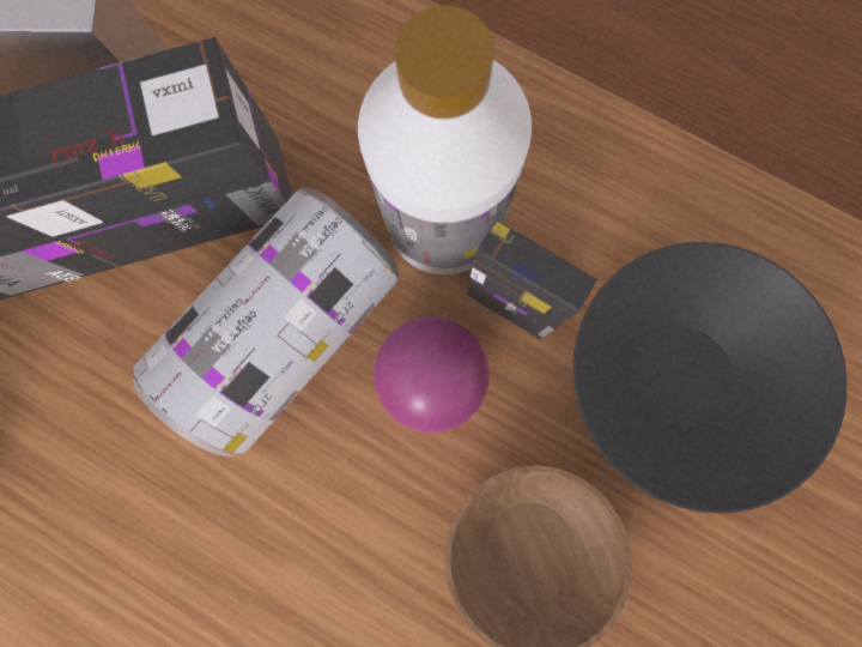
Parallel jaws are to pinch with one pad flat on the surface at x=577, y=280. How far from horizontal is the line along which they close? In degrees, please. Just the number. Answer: 90
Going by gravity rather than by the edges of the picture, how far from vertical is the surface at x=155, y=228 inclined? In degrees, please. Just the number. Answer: 0
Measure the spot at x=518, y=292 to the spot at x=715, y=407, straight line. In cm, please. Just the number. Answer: 14
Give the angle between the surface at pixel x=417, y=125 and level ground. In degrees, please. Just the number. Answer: 56
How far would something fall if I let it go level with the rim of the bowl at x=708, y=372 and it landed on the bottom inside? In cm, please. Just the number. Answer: 3
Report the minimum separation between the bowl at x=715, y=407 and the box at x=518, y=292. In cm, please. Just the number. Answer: 1
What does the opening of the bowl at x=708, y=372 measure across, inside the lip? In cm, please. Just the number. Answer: 13
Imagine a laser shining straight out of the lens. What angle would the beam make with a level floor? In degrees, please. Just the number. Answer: 82
